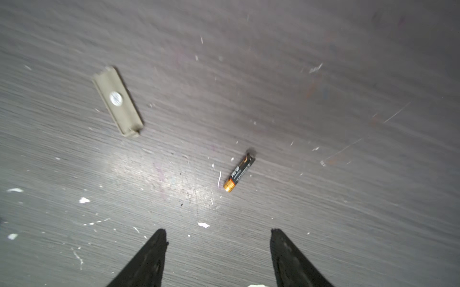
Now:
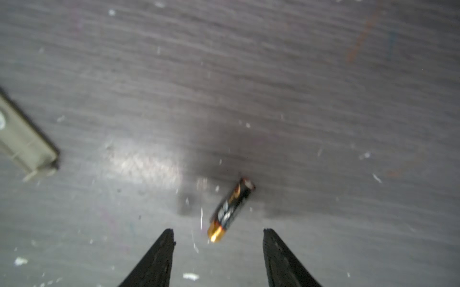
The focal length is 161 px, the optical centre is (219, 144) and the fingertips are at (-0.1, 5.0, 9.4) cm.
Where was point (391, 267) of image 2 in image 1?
[334, 228]
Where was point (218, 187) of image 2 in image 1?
[233, 158]
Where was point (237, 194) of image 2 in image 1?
[245, 161]
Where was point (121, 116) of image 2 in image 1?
[187, 108]
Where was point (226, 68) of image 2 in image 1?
[247, 92]
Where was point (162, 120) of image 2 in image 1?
[209, 113]
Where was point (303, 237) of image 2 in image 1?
[280, 200]
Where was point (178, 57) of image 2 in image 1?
[224, 83]
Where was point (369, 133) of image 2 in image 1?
[317, 136]
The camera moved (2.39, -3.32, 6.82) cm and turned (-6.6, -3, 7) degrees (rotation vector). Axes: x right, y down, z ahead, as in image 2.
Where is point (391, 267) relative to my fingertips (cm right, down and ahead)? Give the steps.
Same point in image 1: (334, 228)
Lens distortion: small
Corrected for the turn = (334, 228) rotated by (6.6, 3, -7) degrees = (350, 194)
Parallax in y = 194 - 267 = -73 px
Pixels from centre = 194 - 144 = 50 px
Depth = (focal length * move down - pixels from centre * move ahead) / parallax = (161 * (-3.32) - 50 * 6.82) / (-73) = (-534.52 - 341) / (-73) = -875.52 / (-73) = 12.0 cm
Right of the camera ~ 12.9 cm
Down from the camera ~ 8.5 cm
Offset = (right, down, depth) - fingertips = (12.9, 8.5, 12.0) - (-0.1, 5.0, 9.4) = (13.0, 3.5, 2.6) cm
Between the fingers? no
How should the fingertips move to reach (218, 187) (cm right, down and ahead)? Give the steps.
Same point in image 1: (233, 158)
Lens distortion: small
Corrected for the turn = (233, 158) rotated by (6.6, 3, -7) degrees = (242, 137)
Parallax in y = 137 - 187 = -50 px
Pixels from centre = 137 - 144 = -7 px
Depth = (focal length * move down - pixels from centre * move ahead) / parallax = (161 * (-3.32) - (-7) * 6.82) / (-50) = (-534.52 - (-47.74)) / (-50) = -486.78 / (-50) = 9.7 cm
Right of the camera ~ -0.1 cm
Down from the camera ~ 2.4 cm
Offset = (right, down, depth) - fingertips = (-0.1, 2.4, 9.7) - (-0.1, 5.0, 9.4) = (0.0, -2.6, 0.3) cm
Between the fingers? no
